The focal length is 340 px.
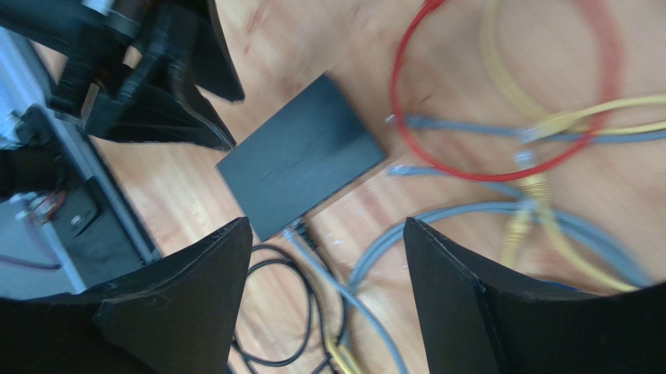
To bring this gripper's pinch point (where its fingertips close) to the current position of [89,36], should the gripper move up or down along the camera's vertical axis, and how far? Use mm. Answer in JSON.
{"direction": "up", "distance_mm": 82}

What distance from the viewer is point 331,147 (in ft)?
1.051

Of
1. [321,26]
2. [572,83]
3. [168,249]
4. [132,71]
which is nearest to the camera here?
[132,71]

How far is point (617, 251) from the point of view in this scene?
0.876 feet

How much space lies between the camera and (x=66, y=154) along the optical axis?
48.2 centimetres

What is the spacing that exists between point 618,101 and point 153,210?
502 millimetres

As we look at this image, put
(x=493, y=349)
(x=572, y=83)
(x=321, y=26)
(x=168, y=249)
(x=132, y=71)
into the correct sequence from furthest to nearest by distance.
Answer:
1. (x=168, y=249)
2. (x=321, y=26)
3. (x=572, y=83)
4. (x=132, y=71)
5. (x=493, y=349)

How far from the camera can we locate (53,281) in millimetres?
515

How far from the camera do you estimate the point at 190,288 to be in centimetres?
8.5

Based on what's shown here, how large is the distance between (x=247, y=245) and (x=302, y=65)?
0.260 metres

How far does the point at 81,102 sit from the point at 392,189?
25.0cm

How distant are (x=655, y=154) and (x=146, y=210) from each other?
20.87 inches

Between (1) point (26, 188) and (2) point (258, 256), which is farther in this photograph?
(1) point (26, 188)

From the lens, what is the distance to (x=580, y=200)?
0.274m

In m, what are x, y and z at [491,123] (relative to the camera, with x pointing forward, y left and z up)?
(0.292, -0.143, 0.055)

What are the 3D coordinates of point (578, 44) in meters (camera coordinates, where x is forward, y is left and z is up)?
(0.266, -0.200, 0.114)

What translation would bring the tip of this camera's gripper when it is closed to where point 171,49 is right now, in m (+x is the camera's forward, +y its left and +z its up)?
(0.003, 0.071, 0.080)

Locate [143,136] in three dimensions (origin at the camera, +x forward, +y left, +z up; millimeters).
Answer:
(203, 113, 30)

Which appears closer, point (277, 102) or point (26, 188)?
point (277, 102)

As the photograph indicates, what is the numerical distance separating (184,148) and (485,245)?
35.3 centimetres

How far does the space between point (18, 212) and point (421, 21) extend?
0.653 metres

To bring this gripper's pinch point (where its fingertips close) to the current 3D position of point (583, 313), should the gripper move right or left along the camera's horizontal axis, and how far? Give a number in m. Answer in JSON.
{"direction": "right", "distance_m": 0.035}

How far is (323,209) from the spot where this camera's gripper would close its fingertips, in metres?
0.206

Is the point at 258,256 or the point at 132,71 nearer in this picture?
the point at 132,71

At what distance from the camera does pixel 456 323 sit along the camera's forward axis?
0.287 feet

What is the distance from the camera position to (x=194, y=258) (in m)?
0.095

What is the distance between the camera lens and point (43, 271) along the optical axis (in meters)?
0.523
